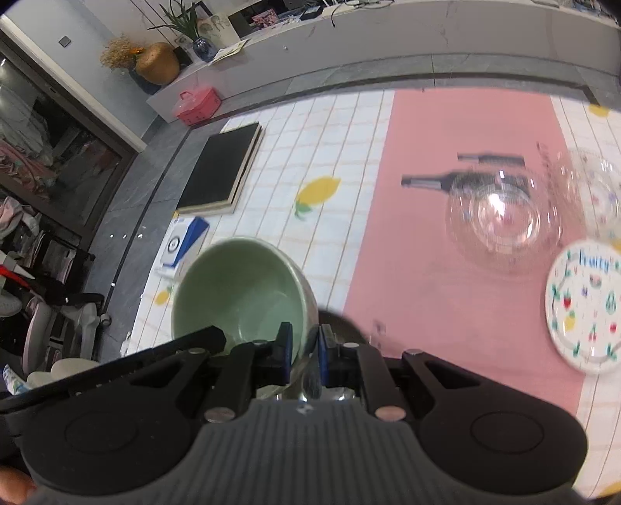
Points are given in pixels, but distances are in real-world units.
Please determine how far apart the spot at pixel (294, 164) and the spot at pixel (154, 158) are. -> Approximately 184.1 cm
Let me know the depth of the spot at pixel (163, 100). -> Approximately 177.8 cm
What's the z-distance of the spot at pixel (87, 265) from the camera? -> Approximately 166.4 cm
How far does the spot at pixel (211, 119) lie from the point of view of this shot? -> Approximately 164.3 cm
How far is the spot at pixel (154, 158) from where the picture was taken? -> Approximately 183.2 cm
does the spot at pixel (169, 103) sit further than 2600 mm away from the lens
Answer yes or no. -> No
